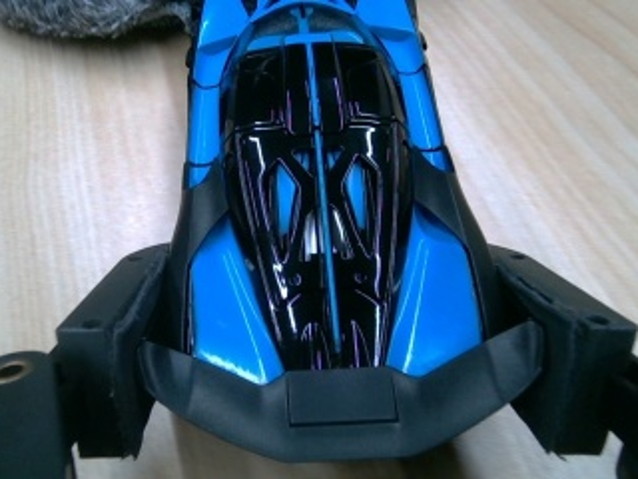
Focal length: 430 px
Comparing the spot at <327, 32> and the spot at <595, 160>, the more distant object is the spot at <595, 160>.
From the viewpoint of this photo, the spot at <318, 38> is 8.7 centimeters away.
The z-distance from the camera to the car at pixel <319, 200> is 7.7 centimeters.
